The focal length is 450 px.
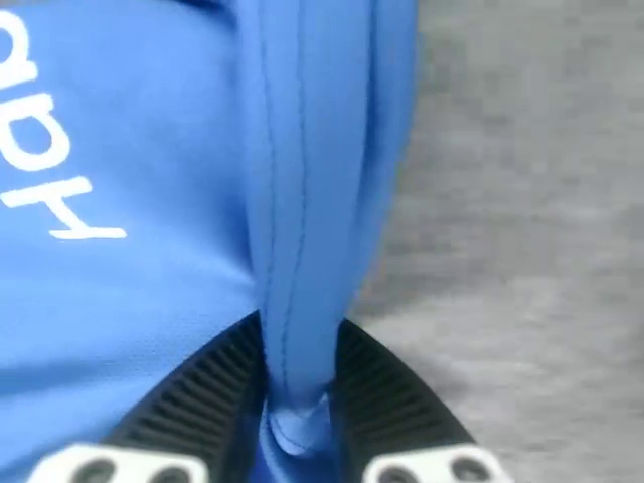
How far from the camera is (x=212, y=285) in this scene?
115 millimetres

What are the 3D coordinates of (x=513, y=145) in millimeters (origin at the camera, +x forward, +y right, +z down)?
(95, 38, -20)

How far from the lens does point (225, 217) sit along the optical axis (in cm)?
10.7

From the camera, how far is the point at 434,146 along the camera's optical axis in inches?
3.76

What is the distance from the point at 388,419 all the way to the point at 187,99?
0.252ft

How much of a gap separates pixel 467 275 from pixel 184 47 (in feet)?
0.264

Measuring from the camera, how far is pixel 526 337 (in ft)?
0.394

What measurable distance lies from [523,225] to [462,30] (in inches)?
1.76

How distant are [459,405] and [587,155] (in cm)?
7.7

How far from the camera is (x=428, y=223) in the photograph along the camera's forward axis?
10.4 centimetres

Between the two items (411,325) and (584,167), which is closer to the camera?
(584,167)

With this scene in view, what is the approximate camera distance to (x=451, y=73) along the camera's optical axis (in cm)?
8.9

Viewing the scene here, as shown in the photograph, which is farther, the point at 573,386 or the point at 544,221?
the point at 573,386

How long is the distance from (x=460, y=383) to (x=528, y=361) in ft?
0.063

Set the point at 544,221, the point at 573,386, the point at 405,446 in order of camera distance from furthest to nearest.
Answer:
the point at 573,386 > the point at 544,221 > the point at 405,446

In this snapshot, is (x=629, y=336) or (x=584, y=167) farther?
(x=629, y=336)

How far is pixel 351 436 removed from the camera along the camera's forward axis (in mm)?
85

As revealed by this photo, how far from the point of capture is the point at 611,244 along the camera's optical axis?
106 mm

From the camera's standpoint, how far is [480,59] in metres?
0.087

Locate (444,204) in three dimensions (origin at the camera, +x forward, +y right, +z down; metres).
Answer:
(0.102, 0.025, -0.008)

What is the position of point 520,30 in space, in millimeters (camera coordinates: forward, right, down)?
(85, 35, -39)

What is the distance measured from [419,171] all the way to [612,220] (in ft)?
0.149

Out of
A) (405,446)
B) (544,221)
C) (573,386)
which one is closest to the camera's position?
(405,446)
